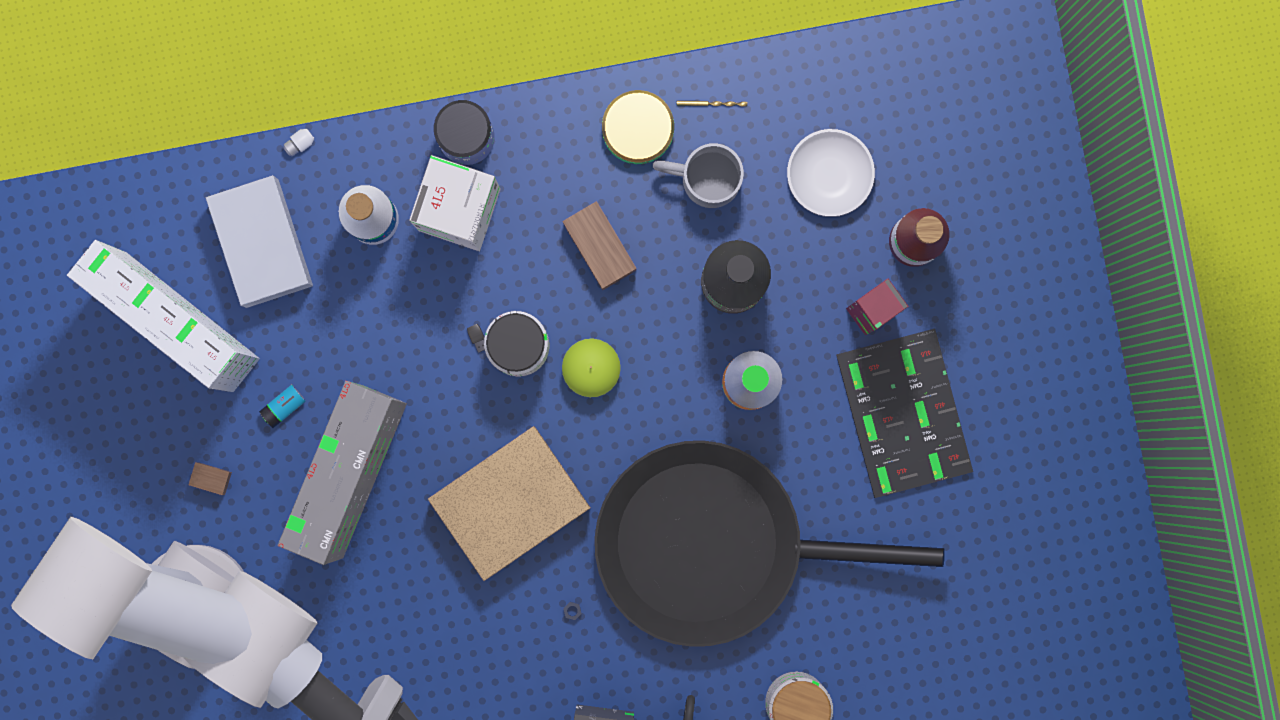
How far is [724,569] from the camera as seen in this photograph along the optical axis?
4425 millimetres

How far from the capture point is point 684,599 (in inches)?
174.19

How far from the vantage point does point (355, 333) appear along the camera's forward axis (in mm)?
4436

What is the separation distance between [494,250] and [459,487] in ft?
0.94

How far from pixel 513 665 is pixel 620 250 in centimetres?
50.4

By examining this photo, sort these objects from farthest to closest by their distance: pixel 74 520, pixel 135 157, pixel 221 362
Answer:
pixel 135 157
pixel 221 362
pixel 74 520

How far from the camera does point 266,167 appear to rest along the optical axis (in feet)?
14.57

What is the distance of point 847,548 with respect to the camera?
4.38 meters

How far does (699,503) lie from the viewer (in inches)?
174.30

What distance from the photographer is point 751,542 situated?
14.522ft

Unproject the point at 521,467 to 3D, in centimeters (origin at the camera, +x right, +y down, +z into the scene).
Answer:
(-13.7, 12.5, 437.0)

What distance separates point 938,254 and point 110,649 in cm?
107.4

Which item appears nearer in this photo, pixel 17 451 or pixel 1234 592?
pixel 1234 592

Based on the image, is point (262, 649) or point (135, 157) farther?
point (135, 157)

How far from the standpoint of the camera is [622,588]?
4408 millimetres

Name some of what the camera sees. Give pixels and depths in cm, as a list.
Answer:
- box (342,474): 414.7 cm
- block (599,245): 438.6 cm

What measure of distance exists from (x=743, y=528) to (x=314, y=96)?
105.4cm

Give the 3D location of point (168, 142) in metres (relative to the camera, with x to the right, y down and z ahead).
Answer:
(-0.640, -0.295, 5.120)
